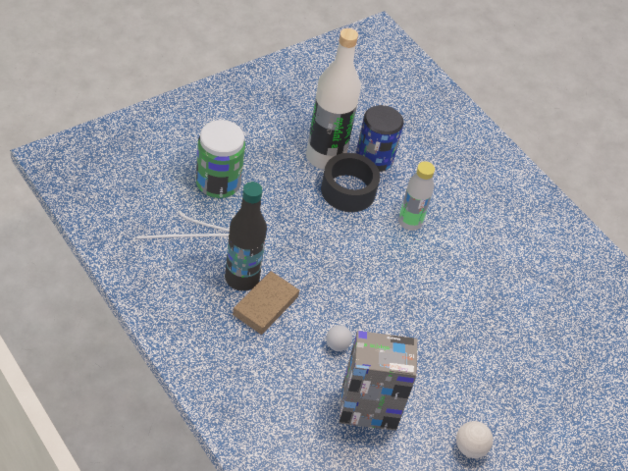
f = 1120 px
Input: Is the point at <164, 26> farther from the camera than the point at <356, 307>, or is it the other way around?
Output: The point at <164, 26>
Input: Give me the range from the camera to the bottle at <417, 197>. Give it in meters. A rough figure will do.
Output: Roughly 2.0 metres
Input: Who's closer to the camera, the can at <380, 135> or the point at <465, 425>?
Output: The point at <465, 425>
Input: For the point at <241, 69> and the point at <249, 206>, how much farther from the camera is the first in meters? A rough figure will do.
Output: Roughly 0.5 metres
